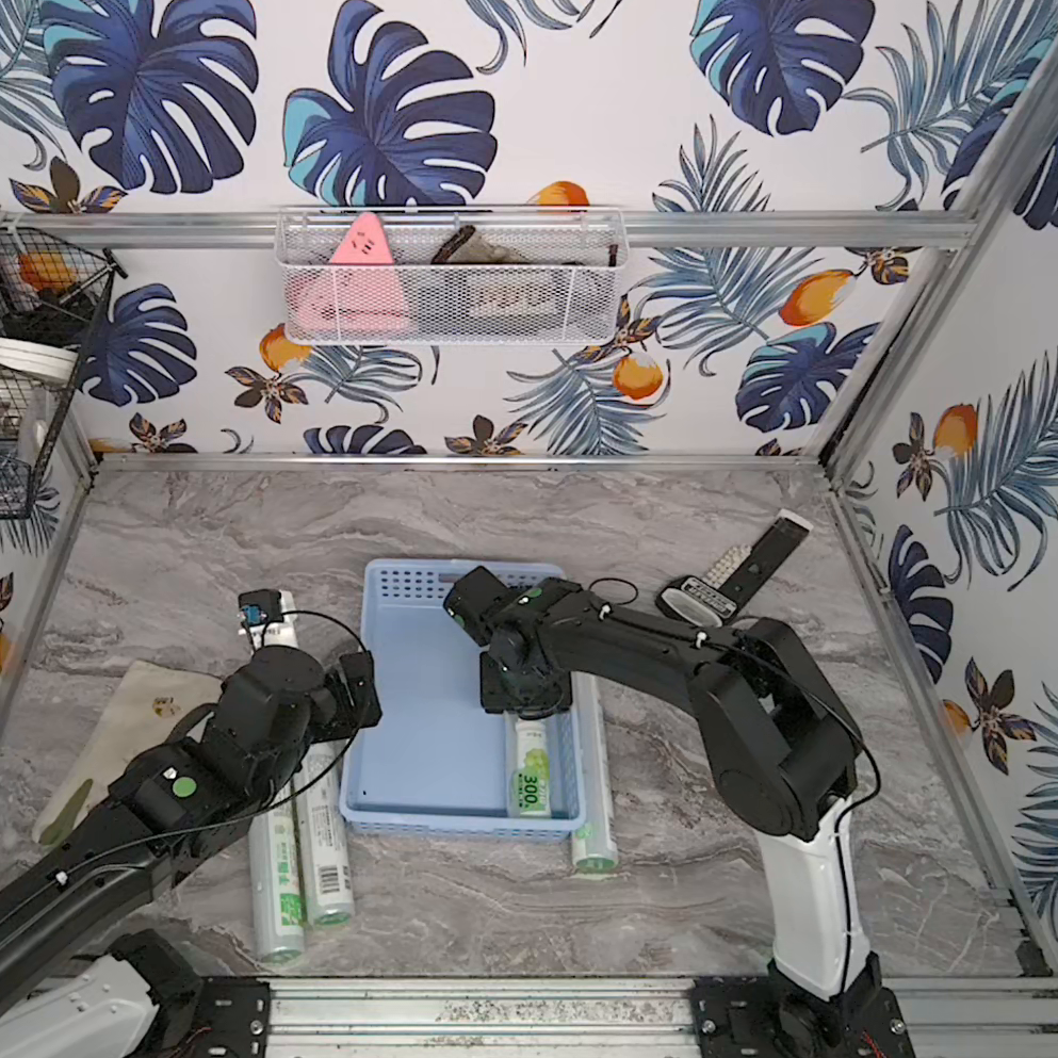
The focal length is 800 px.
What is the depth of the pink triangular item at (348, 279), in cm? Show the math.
Physical size ~ 11.7 cm
Opposite edges: (348, 226), (348, 332)
Size in pixels = 332 - 226 = 106 px
Distance from the camera = focal length * physical size / size in pixels = 800 * 11.7 / 106 = 88.3 cm
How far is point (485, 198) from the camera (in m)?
0.955
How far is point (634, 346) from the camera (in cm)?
112.6
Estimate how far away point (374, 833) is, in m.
0.869
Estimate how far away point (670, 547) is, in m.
1.140
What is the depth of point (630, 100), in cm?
86.3
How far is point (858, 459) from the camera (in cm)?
121.6
